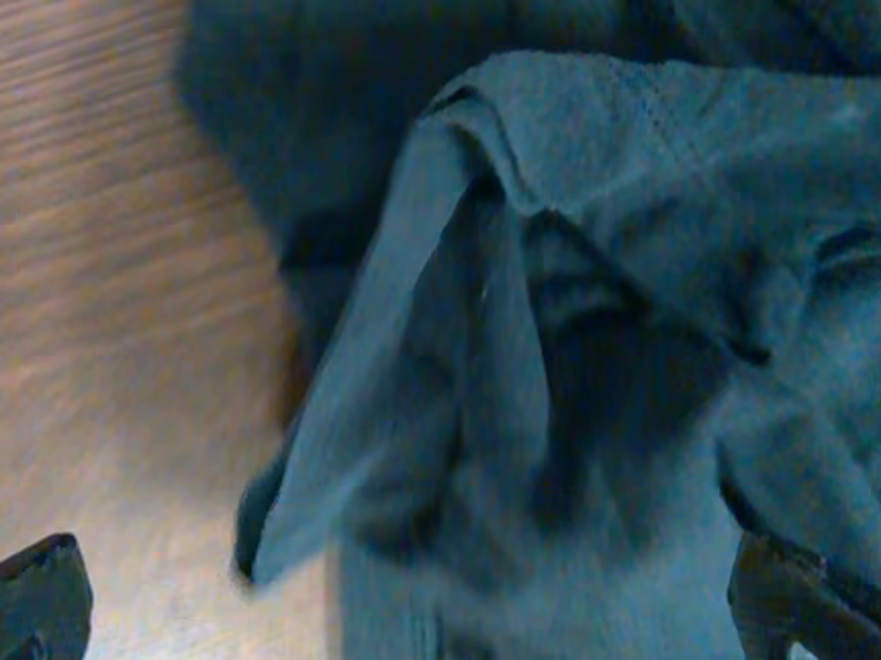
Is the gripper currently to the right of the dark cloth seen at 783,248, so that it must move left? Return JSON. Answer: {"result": false}
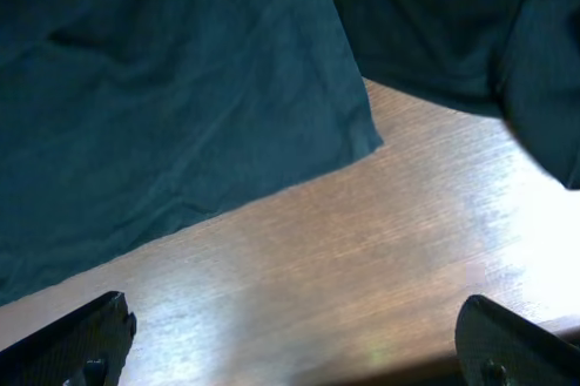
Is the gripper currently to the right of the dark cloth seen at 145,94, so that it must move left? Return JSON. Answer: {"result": true}
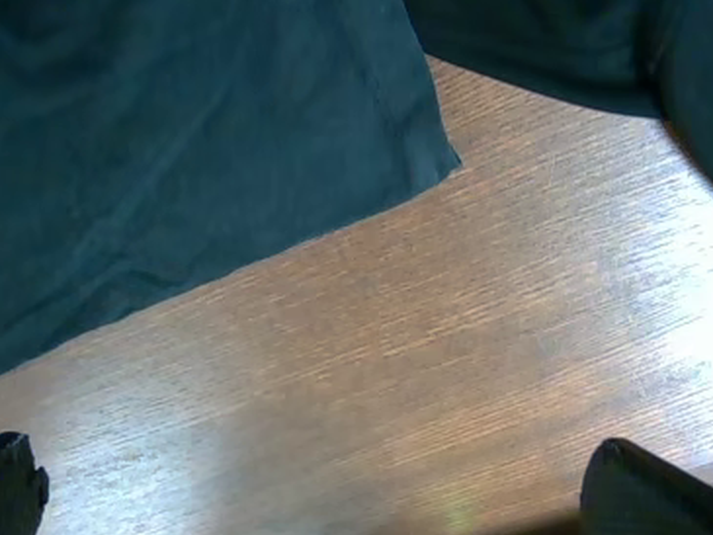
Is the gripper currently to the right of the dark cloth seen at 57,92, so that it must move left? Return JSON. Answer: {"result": true}
